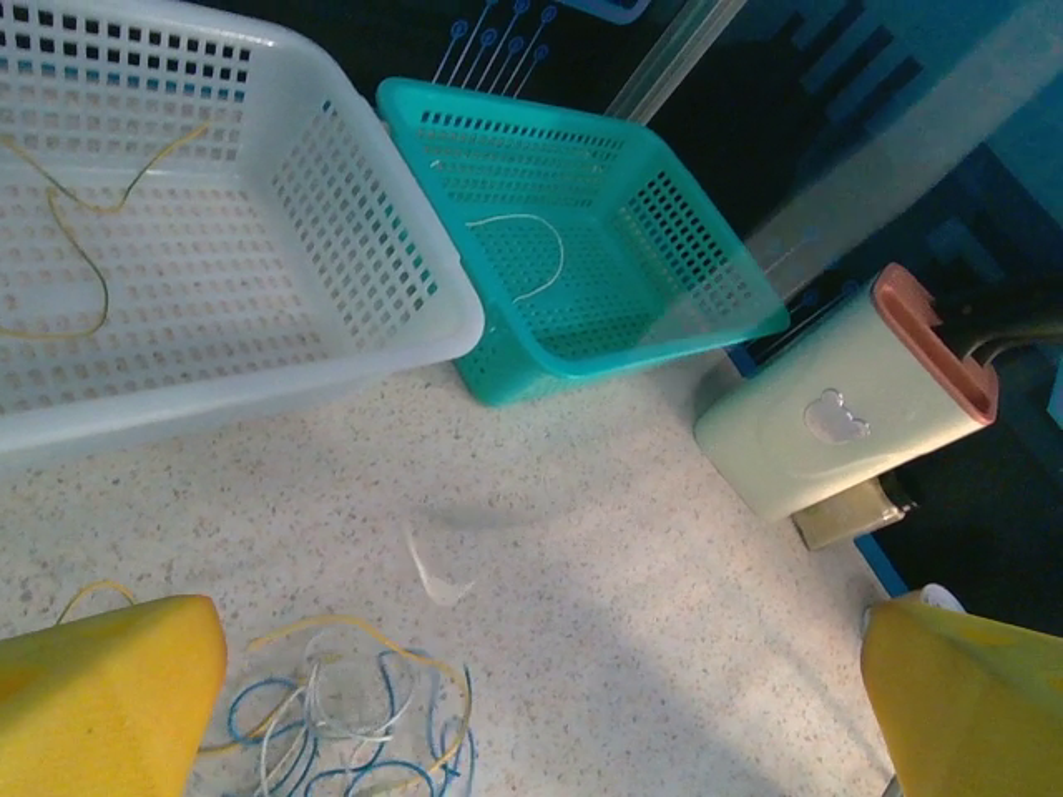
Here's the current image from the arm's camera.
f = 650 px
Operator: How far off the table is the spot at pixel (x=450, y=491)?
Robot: 0.000 m
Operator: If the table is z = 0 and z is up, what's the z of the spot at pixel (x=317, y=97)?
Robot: 0.090 m
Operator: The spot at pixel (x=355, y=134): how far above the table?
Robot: 0.098 m
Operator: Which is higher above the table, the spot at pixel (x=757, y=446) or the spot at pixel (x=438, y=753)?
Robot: The spot at pixel (x=757, y=446)
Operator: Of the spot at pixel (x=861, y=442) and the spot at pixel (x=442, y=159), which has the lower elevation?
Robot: The spot at pixel (x=442, y=159)
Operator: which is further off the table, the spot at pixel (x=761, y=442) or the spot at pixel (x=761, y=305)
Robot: The spot at pixel (x=761, y=305)
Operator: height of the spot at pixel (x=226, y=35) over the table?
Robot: 0.100 m
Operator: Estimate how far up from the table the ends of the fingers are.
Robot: 0.267 m
